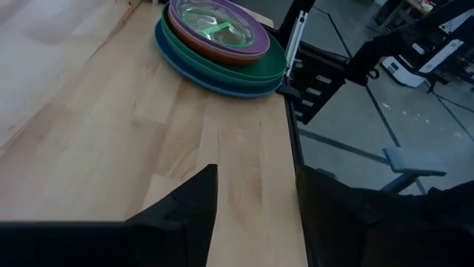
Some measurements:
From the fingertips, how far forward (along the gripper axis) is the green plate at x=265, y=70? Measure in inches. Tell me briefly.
Around 14.8 inches to go.
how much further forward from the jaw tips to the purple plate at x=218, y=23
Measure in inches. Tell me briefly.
15.0 inches.
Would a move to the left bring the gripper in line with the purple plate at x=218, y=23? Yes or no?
Yes.
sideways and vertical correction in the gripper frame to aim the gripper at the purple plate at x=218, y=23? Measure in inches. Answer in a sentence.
Move the gripper 1.9 inches to the left and 3.9 inches up.
